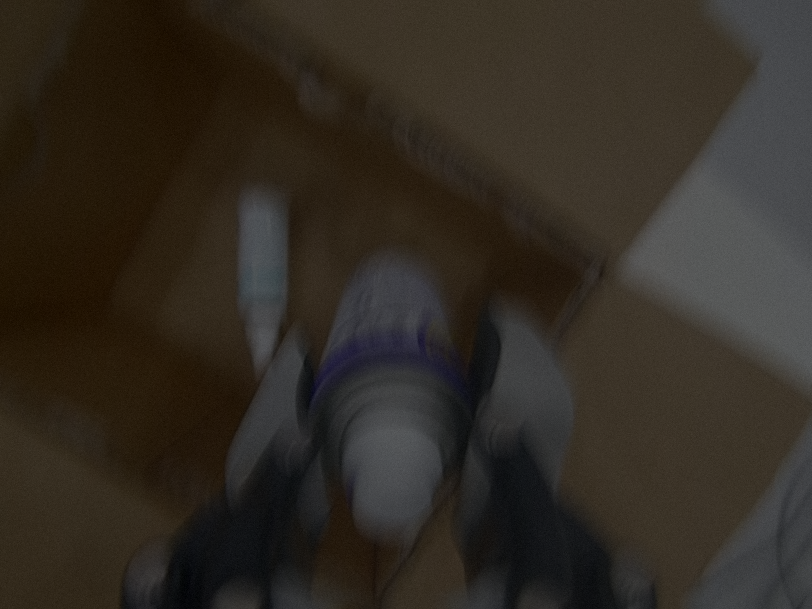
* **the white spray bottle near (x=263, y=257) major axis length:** 138 millimeters
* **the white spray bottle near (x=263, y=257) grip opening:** 38 millimeters
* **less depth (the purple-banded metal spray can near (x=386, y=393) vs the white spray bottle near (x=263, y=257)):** The purple-banded metal spray can
